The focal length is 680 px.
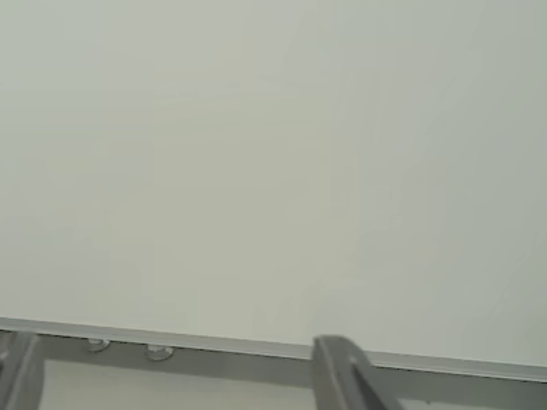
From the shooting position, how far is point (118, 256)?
77.0 centimetres

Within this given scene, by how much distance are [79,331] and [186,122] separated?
31.6 cm

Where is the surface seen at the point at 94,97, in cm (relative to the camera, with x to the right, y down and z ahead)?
(-18.2, -11.0, 69.3)

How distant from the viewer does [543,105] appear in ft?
2.093

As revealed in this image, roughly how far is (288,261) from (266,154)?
0.120m

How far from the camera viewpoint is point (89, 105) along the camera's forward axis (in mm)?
698

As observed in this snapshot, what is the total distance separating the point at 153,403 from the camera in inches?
31.39

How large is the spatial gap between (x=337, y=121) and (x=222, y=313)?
0.258 metres

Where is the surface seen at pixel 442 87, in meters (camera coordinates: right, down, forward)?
(0.143, -0.099, 0.643)

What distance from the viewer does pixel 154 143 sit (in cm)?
70.5

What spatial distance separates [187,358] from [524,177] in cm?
45.4

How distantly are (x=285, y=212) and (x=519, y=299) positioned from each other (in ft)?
0.805

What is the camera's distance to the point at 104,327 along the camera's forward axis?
0.816 metres

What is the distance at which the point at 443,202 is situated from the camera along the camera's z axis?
68.5 cm

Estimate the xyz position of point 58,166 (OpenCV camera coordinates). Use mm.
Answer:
(-235, -43, 734)

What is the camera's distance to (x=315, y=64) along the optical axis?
649mm

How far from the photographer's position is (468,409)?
0.789 metres

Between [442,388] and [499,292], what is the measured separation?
6.56 inches
